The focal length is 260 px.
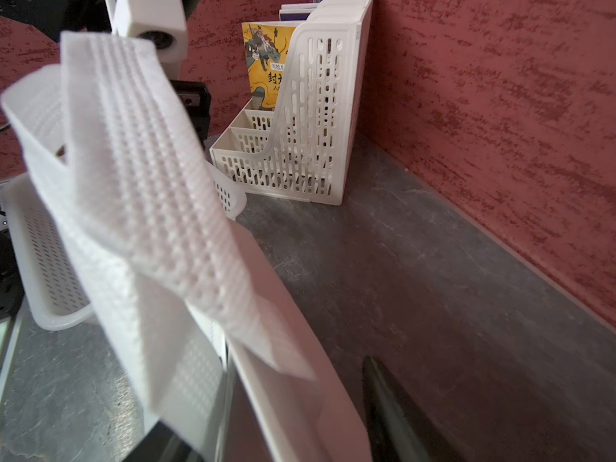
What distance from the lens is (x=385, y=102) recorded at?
1.984 ft

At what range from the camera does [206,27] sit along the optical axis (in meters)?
0.58

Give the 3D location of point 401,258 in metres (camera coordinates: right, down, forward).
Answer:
(0.147, 0.041, 0.427)

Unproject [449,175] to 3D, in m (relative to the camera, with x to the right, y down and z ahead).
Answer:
(0.273, -0.101, 0.526)

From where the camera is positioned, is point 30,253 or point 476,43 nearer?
point 30,253

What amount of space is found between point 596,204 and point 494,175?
12.4cm

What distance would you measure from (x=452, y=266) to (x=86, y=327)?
548 millimetres

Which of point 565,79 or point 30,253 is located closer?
point 30,253

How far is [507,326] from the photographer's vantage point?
0.36 m

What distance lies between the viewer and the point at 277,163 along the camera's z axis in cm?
46.8

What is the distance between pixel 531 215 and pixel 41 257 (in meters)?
0.70

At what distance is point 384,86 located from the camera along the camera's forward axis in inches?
23.32

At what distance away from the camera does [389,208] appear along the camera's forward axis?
1.648ft

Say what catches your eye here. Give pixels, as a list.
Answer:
- handle strap [148, 191]

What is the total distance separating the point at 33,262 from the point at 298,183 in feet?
1.28

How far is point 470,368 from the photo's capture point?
32.5 cm

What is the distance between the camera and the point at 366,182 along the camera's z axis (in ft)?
1.82

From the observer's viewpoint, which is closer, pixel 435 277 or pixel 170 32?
pixel 170 32
